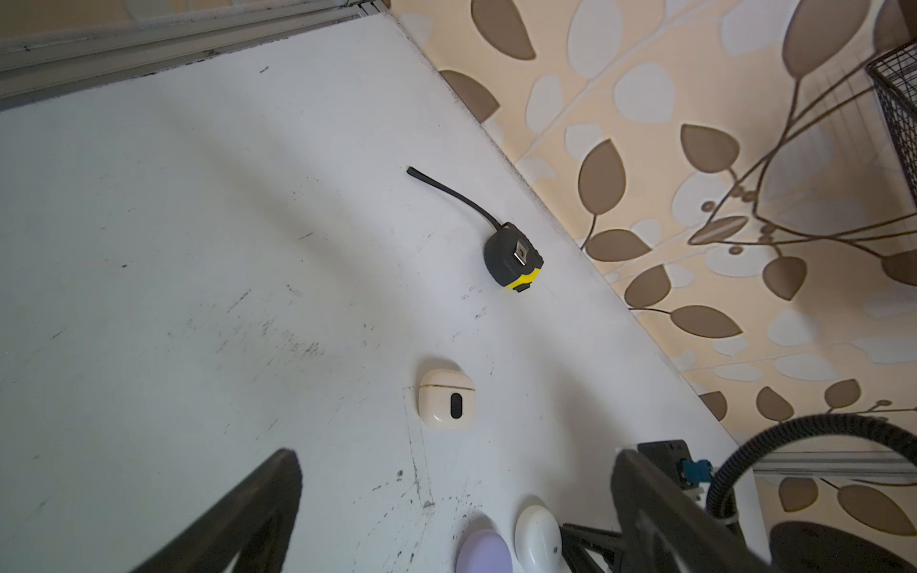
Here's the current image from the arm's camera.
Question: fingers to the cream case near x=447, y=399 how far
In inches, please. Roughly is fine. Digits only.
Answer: 7

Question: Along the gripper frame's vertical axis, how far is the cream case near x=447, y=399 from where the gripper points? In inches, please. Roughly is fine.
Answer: down 4

